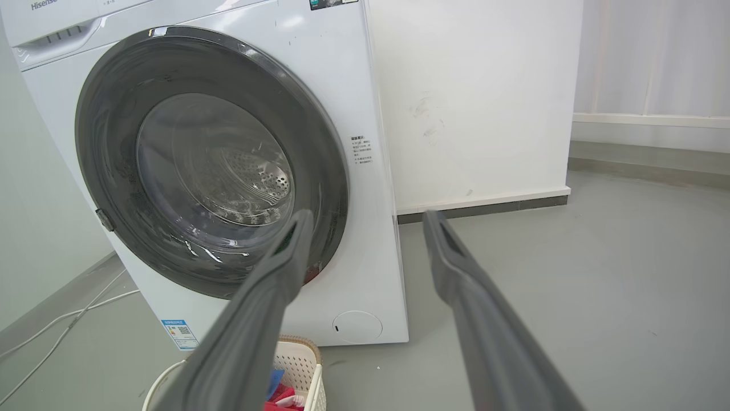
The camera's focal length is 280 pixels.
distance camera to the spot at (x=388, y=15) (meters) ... 0.872
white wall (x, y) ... (x=473, y=97)
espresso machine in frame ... no
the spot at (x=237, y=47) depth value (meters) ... 0.375
